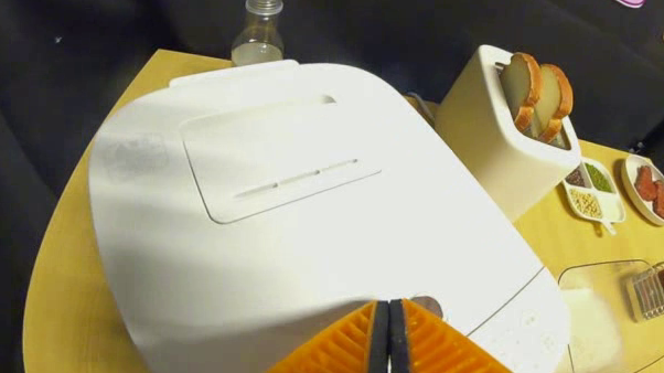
> Please report the distance between the lens and the white toaster at (499, 136). (Unit: centimeters) Tell me briefly.
Roughly 34.8 cm from the viewpoint.
> The white toaster at (499, 136) is how far from the small divided dish at (595, 191), in centimeters? Tell me briefly.
Close to 37.6 cm.
> closest to cam between the point at (362, 44) and the point at (507, 55)? Tell me briefly.
Going with the point at (507, 55).
> Give the 3D distance separating the white rice cooker at (293, 217) and the point at (377, 251). (Unit: centimeters) Tell me briefly.
About 4.9 cm, straight-line.
